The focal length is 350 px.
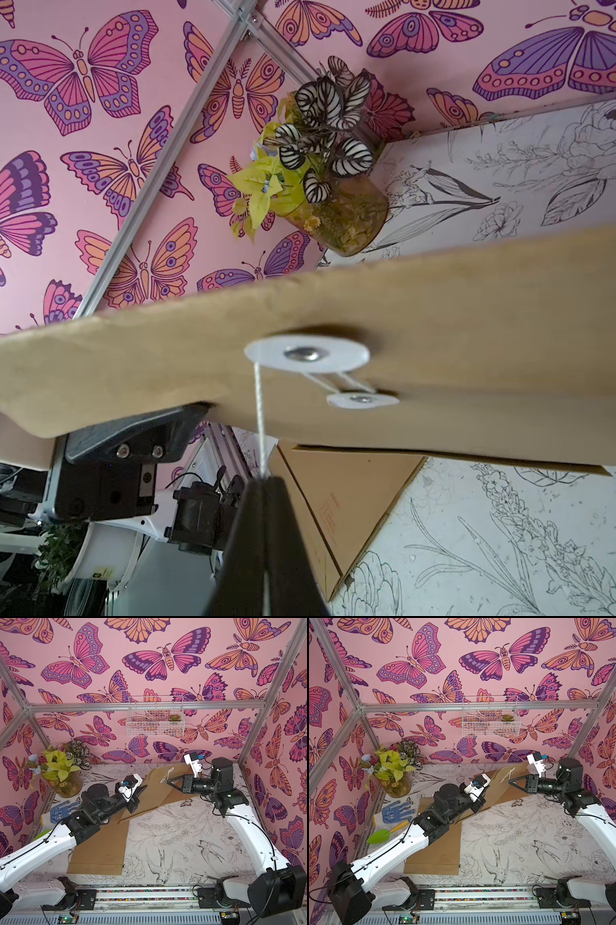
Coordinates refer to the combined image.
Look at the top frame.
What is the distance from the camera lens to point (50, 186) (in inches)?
23.46

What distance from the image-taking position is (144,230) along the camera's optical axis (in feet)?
2.26

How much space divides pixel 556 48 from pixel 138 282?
75.8 cm

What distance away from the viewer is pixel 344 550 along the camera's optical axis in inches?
17.95

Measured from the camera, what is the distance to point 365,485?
47.3 centimetres

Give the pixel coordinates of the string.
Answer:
(259, 421)

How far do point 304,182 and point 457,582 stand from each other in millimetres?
485

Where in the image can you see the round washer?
(305, 352)

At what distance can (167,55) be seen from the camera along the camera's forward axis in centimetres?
63.1

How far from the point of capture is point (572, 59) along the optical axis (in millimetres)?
473

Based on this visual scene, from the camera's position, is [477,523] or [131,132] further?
[131,132]

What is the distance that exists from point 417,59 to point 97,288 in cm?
70.2

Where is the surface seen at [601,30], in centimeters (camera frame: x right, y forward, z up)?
(32.3, 42.7, 29.0)

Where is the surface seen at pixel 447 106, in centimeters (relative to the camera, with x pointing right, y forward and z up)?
(24.5, 65.4, 33.9)

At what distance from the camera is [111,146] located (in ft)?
2.05

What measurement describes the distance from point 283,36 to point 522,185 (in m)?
0.53

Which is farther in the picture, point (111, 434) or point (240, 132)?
point (240, 132)

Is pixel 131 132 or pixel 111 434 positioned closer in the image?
pixel 111 434

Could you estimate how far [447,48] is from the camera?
21.57 inches
